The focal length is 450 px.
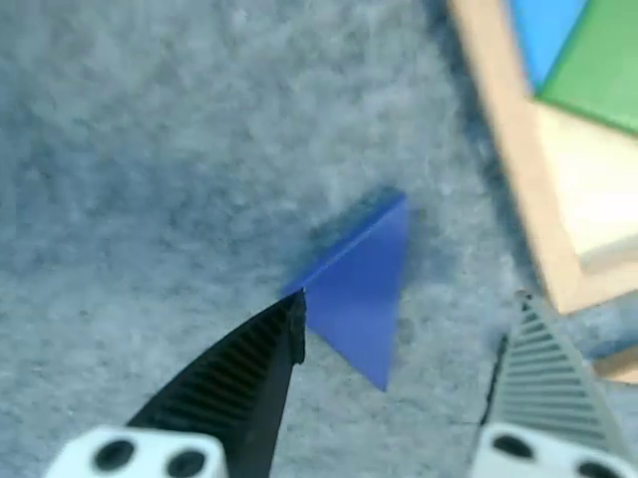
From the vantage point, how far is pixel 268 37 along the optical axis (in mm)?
111

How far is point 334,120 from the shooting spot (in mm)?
117

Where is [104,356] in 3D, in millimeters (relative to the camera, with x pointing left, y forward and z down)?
(72, 151, 39)

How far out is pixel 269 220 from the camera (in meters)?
0.129

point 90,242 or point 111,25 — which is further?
point 90,242

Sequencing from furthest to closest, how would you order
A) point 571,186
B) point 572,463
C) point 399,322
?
point 399,322
point 571,186
point 572,463

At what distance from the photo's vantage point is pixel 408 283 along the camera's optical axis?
5.28 inches

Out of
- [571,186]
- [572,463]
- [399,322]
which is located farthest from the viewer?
[399,322]

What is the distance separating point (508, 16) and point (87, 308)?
0.143m

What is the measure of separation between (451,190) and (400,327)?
0.150 ft

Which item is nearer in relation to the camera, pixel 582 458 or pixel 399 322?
pixel 582 458

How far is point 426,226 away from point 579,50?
5.4cm

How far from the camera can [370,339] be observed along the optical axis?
0.434ft

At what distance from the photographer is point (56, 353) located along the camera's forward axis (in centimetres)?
15.2

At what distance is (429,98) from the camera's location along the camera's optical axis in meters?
0.114

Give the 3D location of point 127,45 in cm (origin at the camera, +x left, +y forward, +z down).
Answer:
(4.8, 11.4, -4.9)

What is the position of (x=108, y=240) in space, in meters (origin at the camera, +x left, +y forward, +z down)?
(0.063, 0.135, 0.000)

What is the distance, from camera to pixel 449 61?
0.361ft

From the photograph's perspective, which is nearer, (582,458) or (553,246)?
(582,458)

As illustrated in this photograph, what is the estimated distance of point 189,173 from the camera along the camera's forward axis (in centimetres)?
12.6

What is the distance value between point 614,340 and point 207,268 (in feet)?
0.411

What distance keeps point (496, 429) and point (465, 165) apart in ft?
0.225

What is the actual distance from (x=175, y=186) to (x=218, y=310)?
1.61 inches
